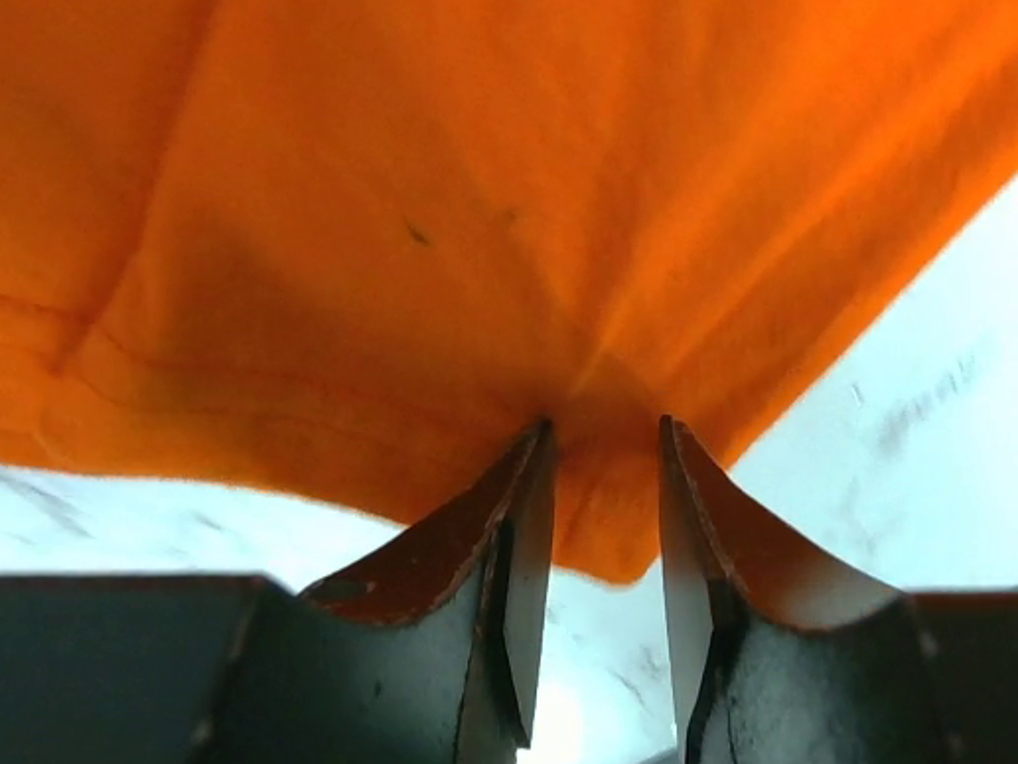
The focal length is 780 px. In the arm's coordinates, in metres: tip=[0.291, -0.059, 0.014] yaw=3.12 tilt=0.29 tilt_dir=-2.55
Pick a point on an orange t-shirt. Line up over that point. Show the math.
Orange t-shirt: at (373, 166)
Going straight down, the gripper lands at: (595, 417)
Error right in the picture ≈ -0.031 m
Error up in the picture ≈ 0.058 m
Picture right, in the arm's axes = (cos(yaw), sin(yaw)) = (cos(3.12), sin(3.12)) = (-1.000, 0.022)
Picture up, in the arm's axes = (-sin(yaw), cos(yaw)) = (-0.022, -1.000)
Move = error right × picture right + error up × picture up = -0.031 × (-1.000, 0.022) + 0.058 × (-0.022, -1.000) = (0.030, -0.059) m
Goal = tip + move = (0.291, -0.059) + (0.030, -0.059) = (0.321, -0.118) m
Length of the move = √(0.030² + (-0.059)²) = 0.066 m
Lined up to begin with (within 0.02 m)? 0.066 ≥ 0.02, so no
